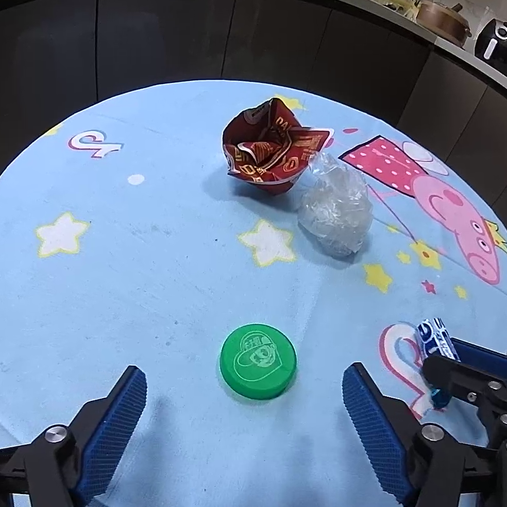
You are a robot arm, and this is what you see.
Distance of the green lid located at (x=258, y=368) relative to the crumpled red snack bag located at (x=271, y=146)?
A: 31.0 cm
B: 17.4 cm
B
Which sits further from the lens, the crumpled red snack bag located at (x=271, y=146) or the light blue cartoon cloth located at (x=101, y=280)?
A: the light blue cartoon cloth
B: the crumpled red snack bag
B
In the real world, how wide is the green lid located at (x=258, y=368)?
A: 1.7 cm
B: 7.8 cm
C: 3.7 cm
C
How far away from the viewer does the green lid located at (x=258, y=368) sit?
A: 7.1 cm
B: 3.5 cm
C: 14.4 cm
C
